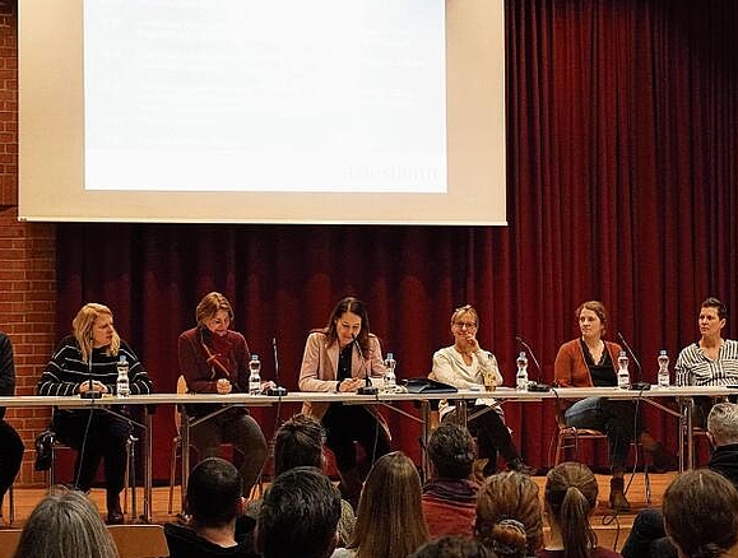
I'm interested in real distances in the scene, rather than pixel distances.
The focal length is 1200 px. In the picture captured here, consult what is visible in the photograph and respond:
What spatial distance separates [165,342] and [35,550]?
207 inches

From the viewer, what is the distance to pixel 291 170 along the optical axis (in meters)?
7.24

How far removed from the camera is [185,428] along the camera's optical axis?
19.1ft

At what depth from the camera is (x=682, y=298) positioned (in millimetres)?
8278

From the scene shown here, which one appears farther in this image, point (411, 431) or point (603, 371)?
point (411, 431)

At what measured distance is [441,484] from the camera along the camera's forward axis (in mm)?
3537

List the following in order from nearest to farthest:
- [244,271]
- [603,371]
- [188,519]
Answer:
[188,519] → [603,371] → [244,271]

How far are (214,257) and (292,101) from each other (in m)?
1.10

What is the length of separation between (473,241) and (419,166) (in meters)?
0.72

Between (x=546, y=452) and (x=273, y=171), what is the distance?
2620 mm

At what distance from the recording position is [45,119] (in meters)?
6.84

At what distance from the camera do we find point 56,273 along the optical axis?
285 inches

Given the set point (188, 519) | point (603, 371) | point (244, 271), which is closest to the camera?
point (188, 519)

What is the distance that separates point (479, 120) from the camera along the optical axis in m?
7.55

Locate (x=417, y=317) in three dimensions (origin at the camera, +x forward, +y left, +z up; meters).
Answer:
(7.81, -0.31, -0.25)

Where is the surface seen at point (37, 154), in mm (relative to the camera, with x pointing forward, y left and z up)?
(6838, 1896, 711)

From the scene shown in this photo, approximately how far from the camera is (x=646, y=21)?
325 inches

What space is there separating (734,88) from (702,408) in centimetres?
279

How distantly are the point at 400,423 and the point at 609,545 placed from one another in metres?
2.43

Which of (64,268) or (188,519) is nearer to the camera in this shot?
(188,519)

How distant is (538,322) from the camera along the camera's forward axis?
26.3 feet

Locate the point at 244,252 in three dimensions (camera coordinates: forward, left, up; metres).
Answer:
(7.57, 0.79, 0.16)

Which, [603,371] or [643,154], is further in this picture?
[643,154]
